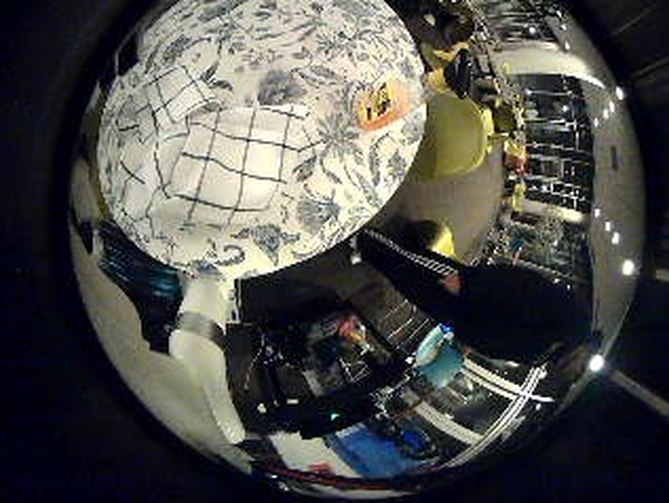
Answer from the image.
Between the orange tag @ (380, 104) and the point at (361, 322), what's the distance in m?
1.306 meters
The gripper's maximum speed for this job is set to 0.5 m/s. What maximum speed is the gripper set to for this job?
The gripper's maximum speed is set to 0.5 m/s.
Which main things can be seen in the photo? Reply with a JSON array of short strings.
["table with a floral pattern", "cloth with a grid pattern", "orange tag", "yellow-green chair", "person in dark clothing", "ceiling lights"]
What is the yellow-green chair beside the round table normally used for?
It is normally used for sitting on.
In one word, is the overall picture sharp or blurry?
Blurry
